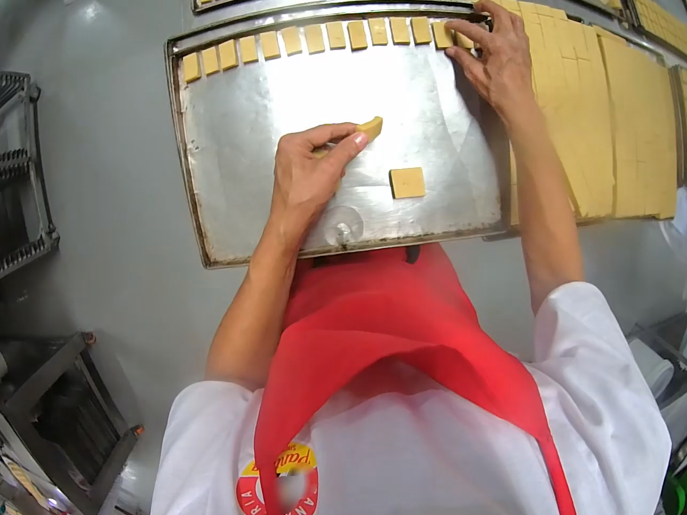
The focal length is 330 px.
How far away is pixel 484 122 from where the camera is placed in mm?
409

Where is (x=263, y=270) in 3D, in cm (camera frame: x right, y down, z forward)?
(-8.4, 1.3, 33.6)

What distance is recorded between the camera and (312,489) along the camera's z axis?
0.171 metres

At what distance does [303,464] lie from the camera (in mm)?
188

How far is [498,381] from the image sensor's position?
0.745ft

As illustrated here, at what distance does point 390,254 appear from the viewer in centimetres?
57.9

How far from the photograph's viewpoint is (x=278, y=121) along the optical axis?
381 mm

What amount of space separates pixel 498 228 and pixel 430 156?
0.150 metres

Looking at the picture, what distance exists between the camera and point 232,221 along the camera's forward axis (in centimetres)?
42.3

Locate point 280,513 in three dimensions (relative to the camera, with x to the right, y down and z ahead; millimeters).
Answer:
(-40, 162, 159)

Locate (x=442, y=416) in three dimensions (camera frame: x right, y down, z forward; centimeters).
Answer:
(7.1, 11.4, 20.9)

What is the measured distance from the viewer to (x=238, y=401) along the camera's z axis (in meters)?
0.284

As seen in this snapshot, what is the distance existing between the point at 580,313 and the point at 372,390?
22.0 cm

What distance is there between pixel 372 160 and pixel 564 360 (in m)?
0.322

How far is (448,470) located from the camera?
0.165 meters
